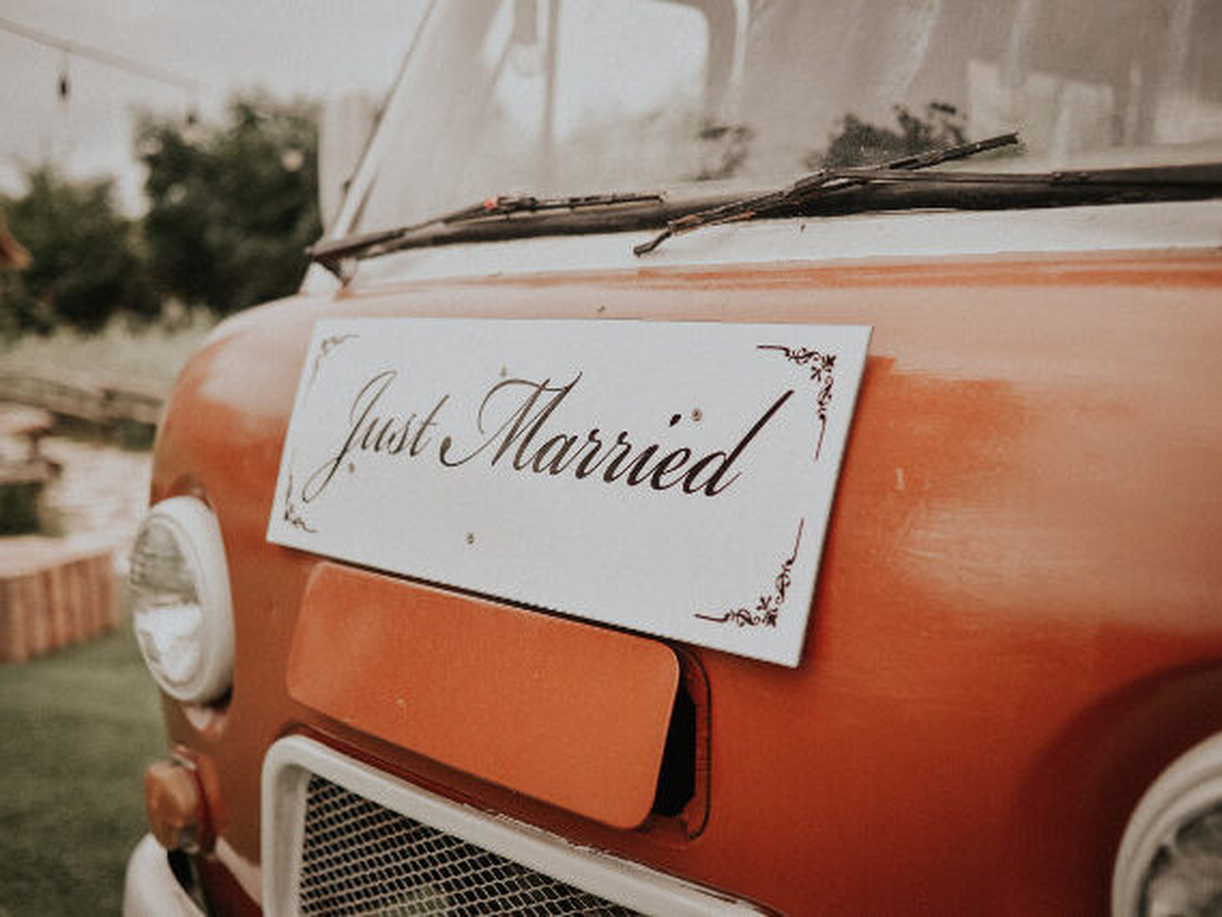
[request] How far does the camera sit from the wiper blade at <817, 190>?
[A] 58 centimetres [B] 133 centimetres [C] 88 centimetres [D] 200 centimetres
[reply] [B] 133 centimetres
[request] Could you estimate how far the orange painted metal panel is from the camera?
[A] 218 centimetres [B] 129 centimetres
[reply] [B] 129 centimetres
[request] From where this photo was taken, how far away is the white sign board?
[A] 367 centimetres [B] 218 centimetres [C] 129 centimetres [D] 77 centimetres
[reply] [C] 129 centimetres
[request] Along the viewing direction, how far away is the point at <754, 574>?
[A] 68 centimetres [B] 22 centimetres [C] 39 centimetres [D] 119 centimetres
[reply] [D] 119 centimetres
